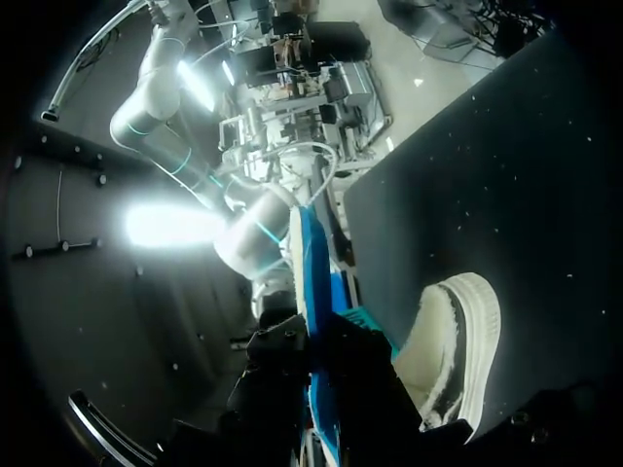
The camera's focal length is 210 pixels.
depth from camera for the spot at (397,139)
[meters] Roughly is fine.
1.44
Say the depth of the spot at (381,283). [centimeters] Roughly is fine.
45
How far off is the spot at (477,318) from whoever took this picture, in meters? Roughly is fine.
0.12
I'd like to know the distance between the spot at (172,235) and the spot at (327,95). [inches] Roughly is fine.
102
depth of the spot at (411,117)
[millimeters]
1146
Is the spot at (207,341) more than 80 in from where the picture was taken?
Yes
